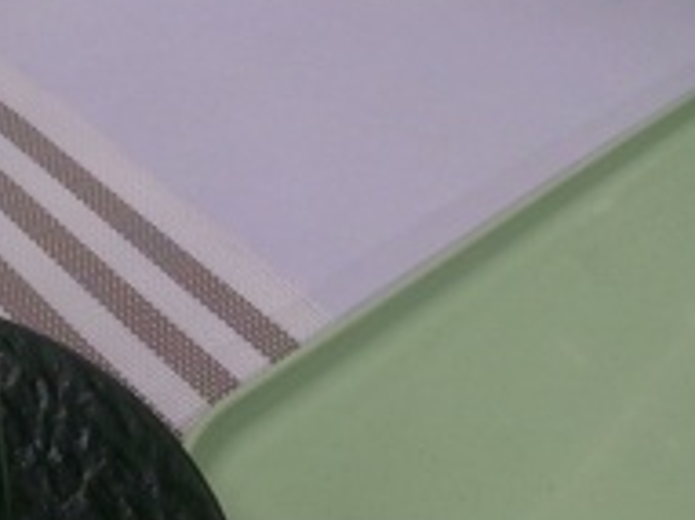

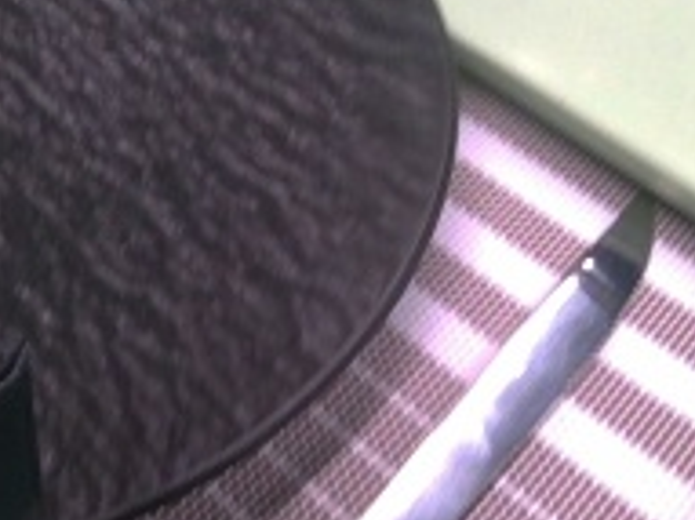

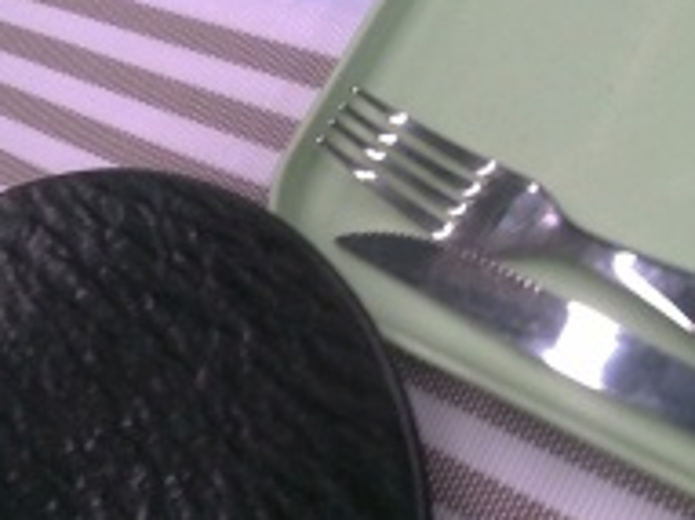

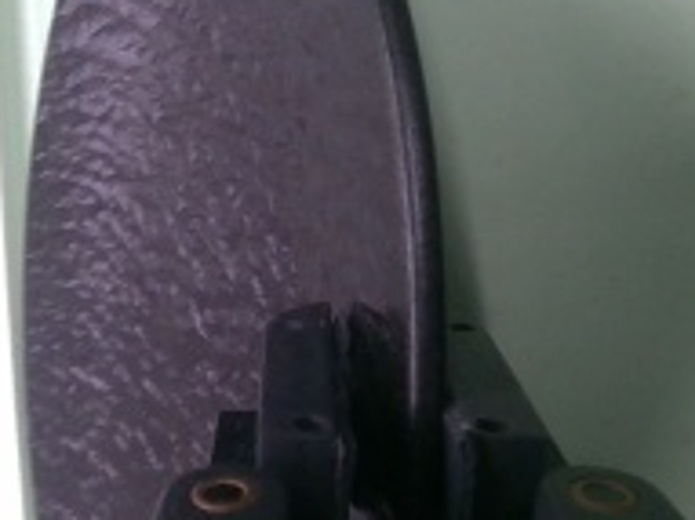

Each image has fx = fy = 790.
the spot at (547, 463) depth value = 3.0 in
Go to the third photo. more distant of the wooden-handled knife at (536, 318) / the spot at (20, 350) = the spot at (20, 350)
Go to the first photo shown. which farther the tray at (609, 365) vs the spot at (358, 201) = the spot at (358, 201)
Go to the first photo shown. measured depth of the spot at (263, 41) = 14.1 in
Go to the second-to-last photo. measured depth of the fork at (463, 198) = 8.3 in
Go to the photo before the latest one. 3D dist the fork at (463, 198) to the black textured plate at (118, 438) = 4.4 in
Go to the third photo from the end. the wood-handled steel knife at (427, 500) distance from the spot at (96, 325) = 2.8 in
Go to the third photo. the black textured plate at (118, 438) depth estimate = 8.1 in
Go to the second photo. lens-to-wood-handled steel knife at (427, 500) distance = 5.8 in
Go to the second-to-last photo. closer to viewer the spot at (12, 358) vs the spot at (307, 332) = the spot at (307, 332)
